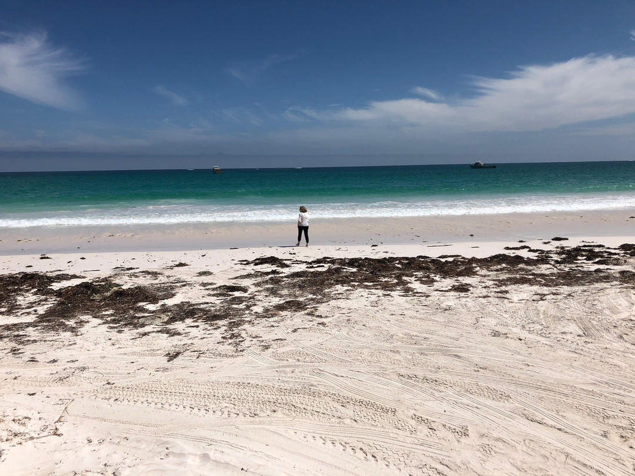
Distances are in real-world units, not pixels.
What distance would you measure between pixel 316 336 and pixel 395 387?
1542 millimetres

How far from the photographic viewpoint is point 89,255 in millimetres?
11433

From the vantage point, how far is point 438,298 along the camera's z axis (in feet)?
22.0

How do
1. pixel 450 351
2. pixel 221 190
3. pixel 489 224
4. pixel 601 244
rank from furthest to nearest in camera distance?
pixel 221 190 > pixel 489 224 > pixel 601 244 > pixel 450 351

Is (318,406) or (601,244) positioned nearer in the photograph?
(318,406)

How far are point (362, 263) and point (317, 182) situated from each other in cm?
4390

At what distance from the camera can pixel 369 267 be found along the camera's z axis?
915 cm

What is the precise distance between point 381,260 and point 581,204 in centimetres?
1963

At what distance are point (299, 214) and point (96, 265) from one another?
240 inches

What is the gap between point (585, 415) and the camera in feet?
11.4

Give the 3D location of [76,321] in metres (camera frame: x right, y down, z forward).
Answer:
(-3.89, 1.35, 5.99)

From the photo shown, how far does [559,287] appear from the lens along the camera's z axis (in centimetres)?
713

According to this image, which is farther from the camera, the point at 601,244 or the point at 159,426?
the point at 601,244

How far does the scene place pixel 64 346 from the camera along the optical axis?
5.05 meters

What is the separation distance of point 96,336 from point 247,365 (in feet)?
8.34

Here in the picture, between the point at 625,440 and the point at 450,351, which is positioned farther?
the point at 450,351

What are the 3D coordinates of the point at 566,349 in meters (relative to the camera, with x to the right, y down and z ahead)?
(3.13, 1.40, 4.66)

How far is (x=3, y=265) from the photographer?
1039 cm

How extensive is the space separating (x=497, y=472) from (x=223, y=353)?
3.27m

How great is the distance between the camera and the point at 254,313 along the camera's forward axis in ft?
20.5

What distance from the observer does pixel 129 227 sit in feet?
57.8

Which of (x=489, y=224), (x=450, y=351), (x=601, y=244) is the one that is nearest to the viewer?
(x=450, y=351)

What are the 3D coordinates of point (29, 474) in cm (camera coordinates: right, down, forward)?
(-220, 181, 283)
